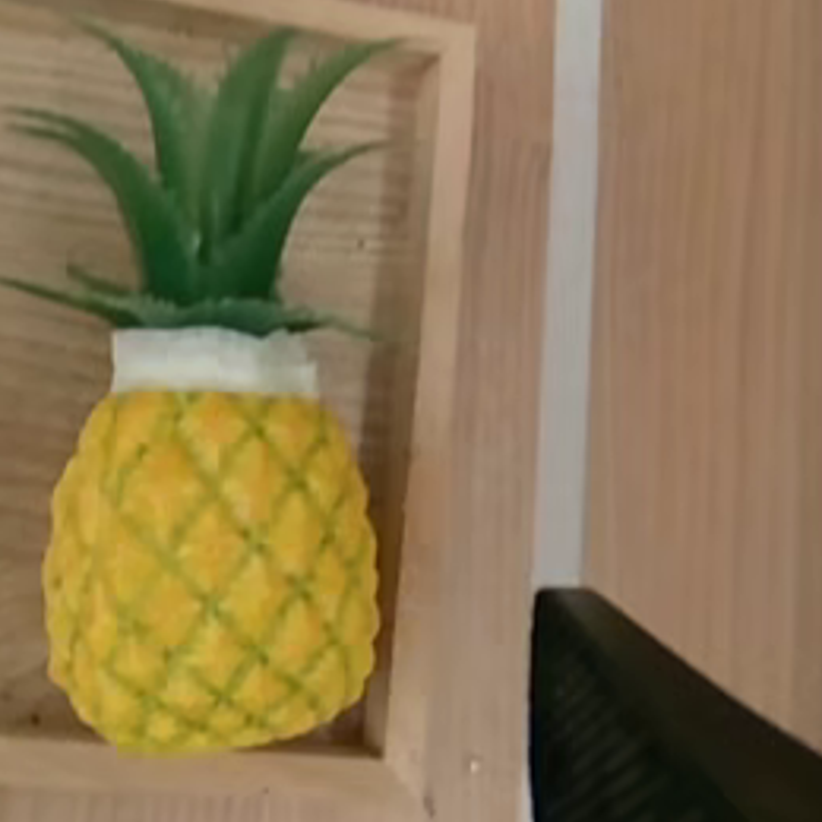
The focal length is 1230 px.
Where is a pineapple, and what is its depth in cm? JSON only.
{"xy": [210, 558], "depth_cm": 19.1}
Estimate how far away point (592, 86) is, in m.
0.297
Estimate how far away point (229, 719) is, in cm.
19.3
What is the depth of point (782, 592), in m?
0.287
